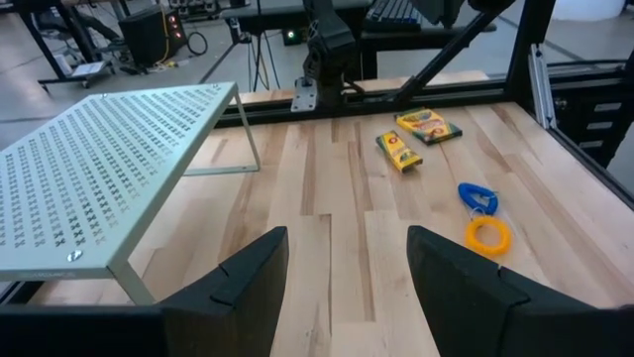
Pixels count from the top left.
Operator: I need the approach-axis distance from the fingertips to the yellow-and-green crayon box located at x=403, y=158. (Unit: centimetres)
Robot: Roughly 37.9 cm
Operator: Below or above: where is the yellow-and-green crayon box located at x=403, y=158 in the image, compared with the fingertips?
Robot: Above
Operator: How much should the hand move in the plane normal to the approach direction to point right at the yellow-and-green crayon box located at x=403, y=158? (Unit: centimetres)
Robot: Right: 11.7 cm, down: 7.9 cm
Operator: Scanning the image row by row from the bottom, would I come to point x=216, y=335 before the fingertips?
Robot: Yes
